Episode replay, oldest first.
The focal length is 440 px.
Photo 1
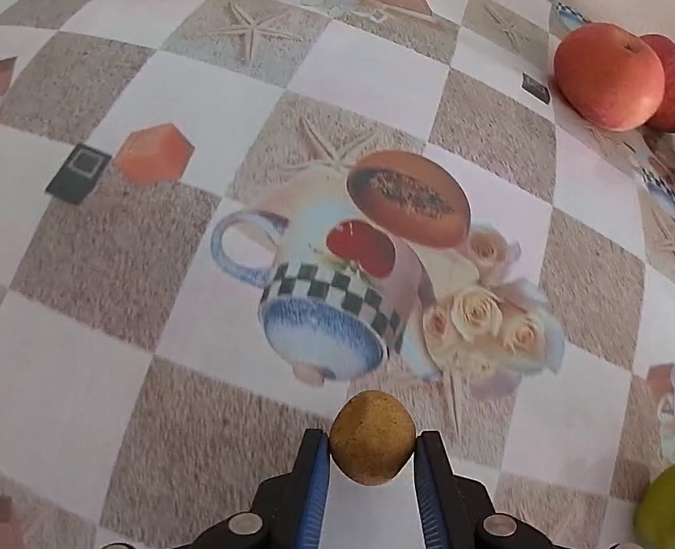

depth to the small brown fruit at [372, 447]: 108 mm
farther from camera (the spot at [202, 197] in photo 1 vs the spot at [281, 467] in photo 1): The spot at [202, 197] in photo 1
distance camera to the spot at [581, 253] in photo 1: 183 mm
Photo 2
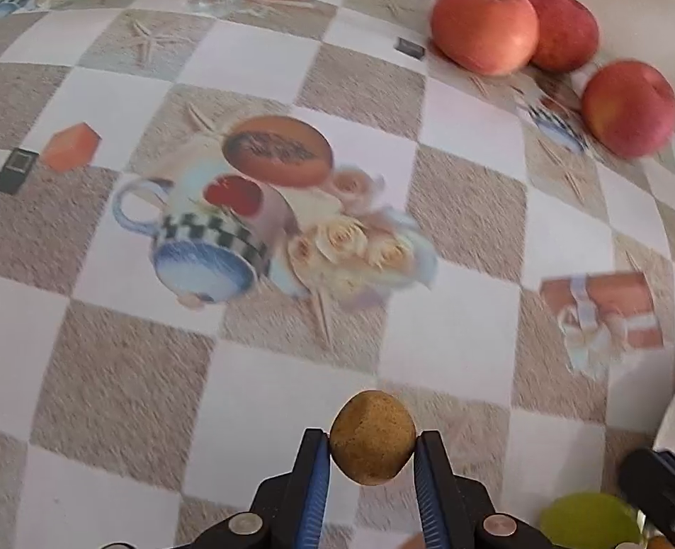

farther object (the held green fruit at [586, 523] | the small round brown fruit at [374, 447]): The held green fruit
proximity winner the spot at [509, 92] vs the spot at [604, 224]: The spot at [604, 224]
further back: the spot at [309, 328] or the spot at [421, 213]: The spot at [421, 213]
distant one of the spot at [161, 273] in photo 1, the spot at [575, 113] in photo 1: The spot at [575, 113] in photo 1
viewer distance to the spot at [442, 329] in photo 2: 186 mm
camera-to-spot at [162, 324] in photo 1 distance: 137 mm
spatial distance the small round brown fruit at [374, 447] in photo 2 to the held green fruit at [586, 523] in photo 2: 117 mm
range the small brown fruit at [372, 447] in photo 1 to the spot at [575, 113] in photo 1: 234 mm
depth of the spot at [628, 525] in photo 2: 128 mm
